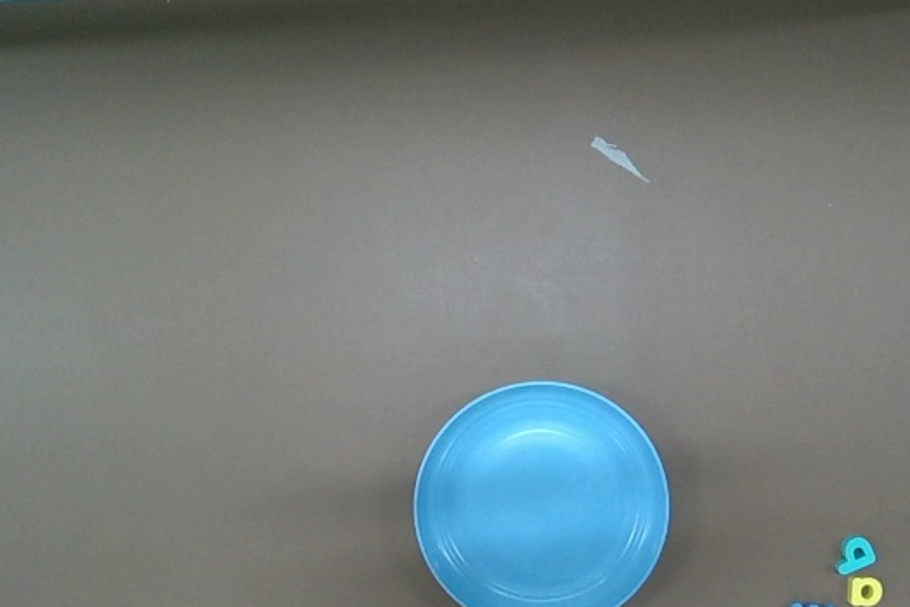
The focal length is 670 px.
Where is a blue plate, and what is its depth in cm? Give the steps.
Pixel: (539, 489)
Edges: (415, 507), (668, 507)
Span in the image = 668 − 415 = 253 px
Physical span ≈ 19.6 cm
Depth = focal length × physical span ÷ span in the image = 670 × 19.6 ÷ 253 = 51.9 cm
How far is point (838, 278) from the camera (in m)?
0.532
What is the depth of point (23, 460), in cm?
54.7
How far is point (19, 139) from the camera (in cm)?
53.3
